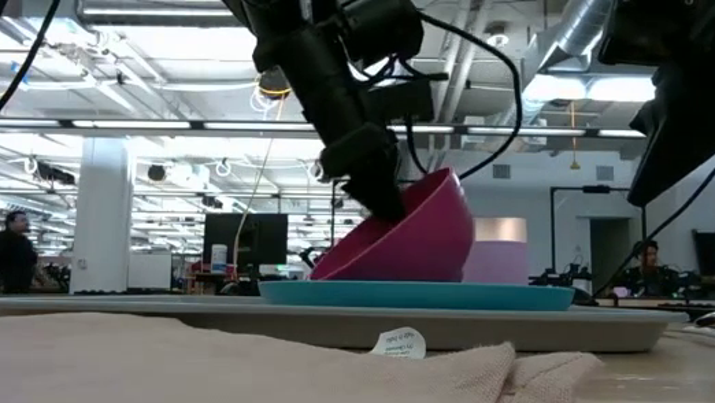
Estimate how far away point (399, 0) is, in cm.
40.3
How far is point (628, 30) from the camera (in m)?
0.291
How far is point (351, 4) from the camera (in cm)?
40.7
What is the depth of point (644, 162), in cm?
30.8
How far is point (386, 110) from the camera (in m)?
0.395
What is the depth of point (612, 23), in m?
0.299
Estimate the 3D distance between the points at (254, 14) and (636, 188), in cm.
34.6
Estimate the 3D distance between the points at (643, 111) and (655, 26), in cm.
6.2
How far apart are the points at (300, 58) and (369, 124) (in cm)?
11.3
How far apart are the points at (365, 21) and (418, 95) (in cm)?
8.2
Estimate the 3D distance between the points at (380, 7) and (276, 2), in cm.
9.2
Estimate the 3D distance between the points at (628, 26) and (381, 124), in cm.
17.4
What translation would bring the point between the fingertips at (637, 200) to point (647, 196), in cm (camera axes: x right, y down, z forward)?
0.3, -0.2, -0.6
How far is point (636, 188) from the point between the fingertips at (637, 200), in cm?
1.0
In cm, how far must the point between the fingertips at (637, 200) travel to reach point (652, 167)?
2.4
